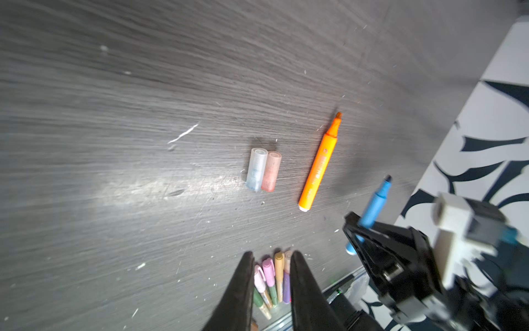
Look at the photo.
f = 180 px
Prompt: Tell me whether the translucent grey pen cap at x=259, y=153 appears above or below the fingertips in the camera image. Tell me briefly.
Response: The translucent grey pen cap at x=259, y=153 appears above the fingertips in the camera image.

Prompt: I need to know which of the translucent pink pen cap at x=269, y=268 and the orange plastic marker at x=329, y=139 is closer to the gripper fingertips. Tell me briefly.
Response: Closest is the orange plastic marker.

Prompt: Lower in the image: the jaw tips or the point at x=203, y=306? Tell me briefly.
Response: In the image, the point at x=203, y=306 appears lower than the jaw tips.

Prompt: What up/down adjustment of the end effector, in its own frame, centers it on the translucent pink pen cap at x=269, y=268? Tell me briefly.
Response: It's 6.1 inches down.

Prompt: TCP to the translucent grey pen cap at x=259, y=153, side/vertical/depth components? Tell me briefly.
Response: You'd move 0.3 inches left, 0.7 inches up and 3.4 inches forward.

